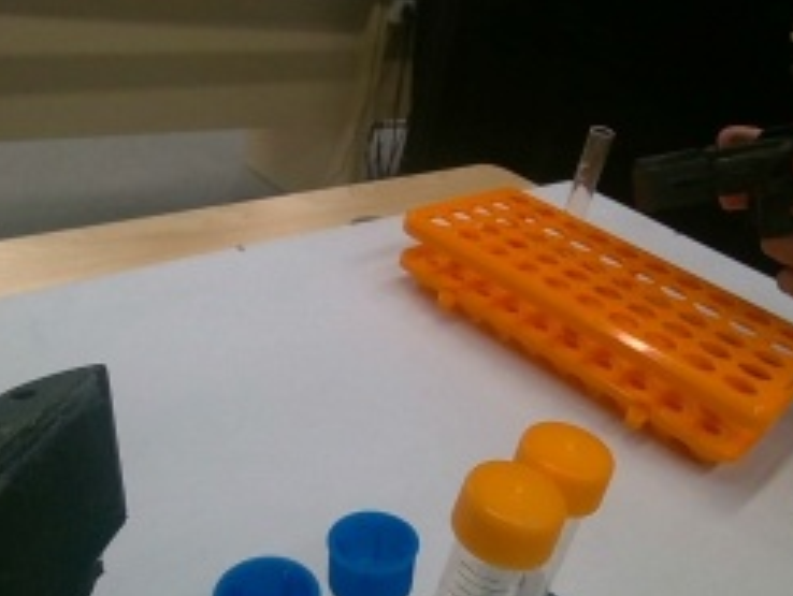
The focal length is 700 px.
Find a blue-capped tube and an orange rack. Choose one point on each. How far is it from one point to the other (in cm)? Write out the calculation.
Blue-capped tube: at (372, 539), depth ≈ 12.8 cm
Orange rack: at (701, 365), depth ≈ 36.5 cm
Offset across the image ≈ 17.0 cm
Depth offset = 36.5 - 12.8 = 23.7 cm
Straight-line distance = sqrt(offset across the image^2 + depth offset^2) = sqrt(17.0^2 + 23.7^2) = 29.2 cm
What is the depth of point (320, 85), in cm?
182.8
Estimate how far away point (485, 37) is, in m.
1.467
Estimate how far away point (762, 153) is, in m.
0.386
